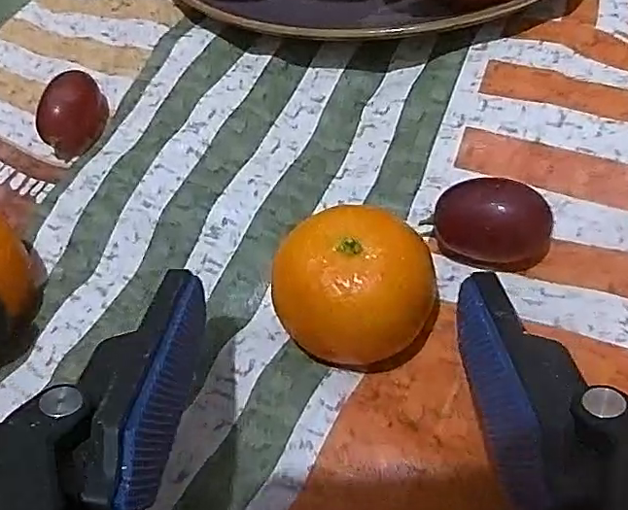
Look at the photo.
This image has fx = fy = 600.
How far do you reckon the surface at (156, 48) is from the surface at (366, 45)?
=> 2.8 inches.
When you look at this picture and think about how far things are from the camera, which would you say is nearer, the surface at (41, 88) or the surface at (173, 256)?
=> The surface at (173, 256).
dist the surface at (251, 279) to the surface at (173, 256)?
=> 0.9 inches.
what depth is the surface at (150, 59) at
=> 7.5 inches.
